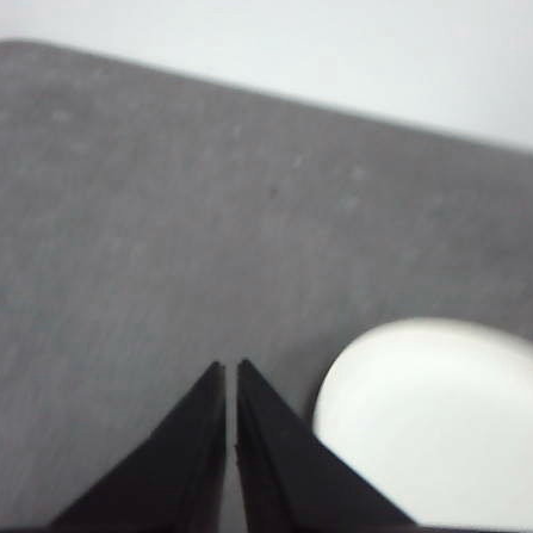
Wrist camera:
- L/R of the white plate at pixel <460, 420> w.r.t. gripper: Right
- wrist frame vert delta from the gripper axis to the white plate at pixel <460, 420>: Down: 13 centimeters
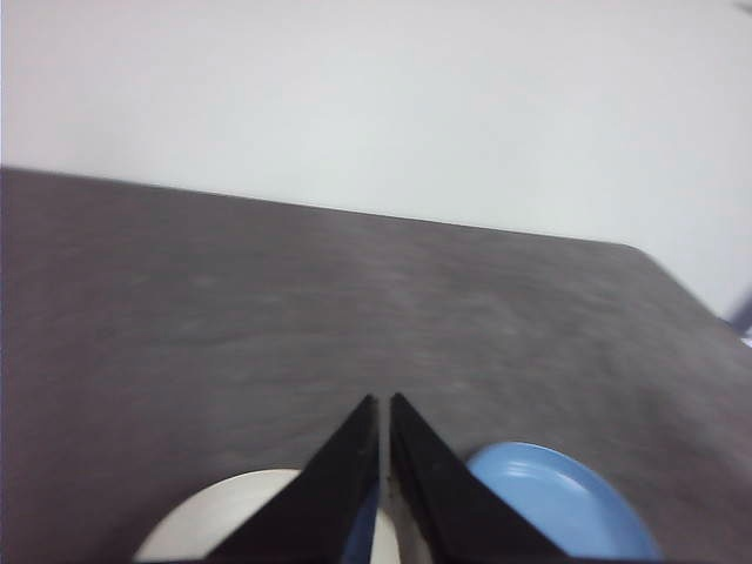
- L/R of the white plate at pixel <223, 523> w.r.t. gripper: Left
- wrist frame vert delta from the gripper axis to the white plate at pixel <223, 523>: Down: 24 centimeters
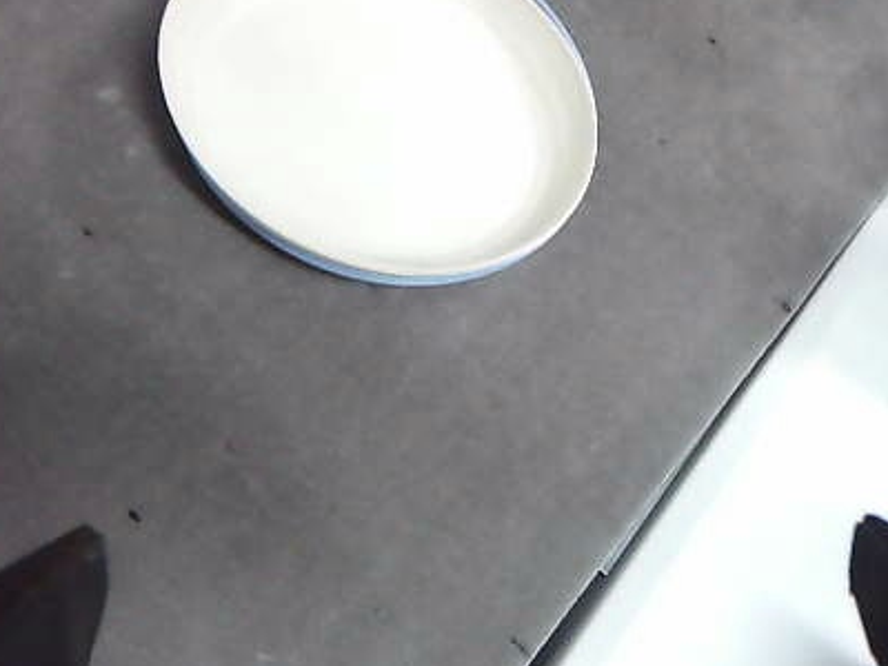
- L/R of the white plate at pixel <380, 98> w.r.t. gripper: Left
